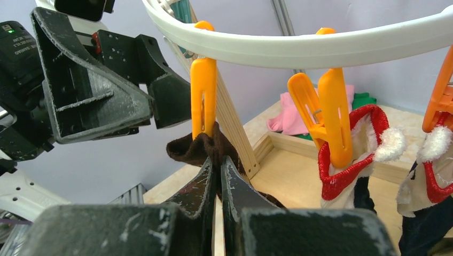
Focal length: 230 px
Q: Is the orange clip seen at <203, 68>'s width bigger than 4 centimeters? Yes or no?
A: no
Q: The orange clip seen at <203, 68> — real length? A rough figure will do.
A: 5 centimeters
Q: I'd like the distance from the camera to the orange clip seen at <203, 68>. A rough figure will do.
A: 13 centimeters
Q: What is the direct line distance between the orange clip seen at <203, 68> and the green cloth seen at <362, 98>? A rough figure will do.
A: 64 centimeters
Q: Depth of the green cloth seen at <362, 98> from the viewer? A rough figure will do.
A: 64 centimeters
